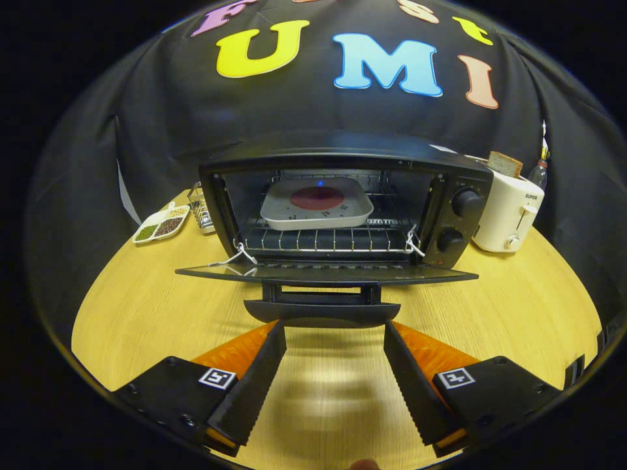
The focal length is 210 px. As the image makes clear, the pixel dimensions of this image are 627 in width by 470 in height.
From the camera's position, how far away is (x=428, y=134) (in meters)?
0.566

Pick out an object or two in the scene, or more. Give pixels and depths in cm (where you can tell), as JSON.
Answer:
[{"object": "small wire holder", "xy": [200, 209]}, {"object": "divided white dish", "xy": [161, 223], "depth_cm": 41.8}, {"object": "toaster oven door", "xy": [326, 273]}, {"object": "wire rack", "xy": [324, 239]}, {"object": "white toaster", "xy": [507, 212], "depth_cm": 22.7}, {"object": "pale tray", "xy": [316, 203], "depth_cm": 29.1}]

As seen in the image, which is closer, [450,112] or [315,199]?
[315,199]

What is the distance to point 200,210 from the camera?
1.178 feet

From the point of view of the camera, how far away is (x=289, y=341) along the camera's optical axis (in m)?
0.203

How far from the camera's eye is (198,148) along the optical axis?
64.9cm

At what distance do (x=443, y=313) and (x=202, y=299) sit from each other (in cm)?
32.3

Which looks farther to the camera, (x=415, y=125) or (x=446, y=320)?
(x=415, y=125)

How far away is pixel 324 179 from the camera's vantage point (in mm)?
362

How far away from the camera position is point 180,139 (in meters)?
0.620

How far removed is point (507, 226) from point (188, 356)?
0.521 m

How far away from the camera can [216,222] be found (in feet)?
0.701

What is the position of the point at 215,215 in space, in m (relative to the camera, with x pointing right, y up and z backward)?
(-0.105, 0.024, -0.208)

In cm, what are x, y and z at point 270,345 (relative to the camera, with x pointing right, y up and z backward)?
(-2.8, -7.6, -10.8)

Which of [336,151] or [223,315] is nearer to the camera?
[336,151]

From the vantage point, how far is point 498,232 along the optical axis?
0.252m

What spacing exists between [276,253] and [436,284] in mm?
214

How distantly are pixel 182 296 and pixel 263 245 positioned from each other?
0.566 ft
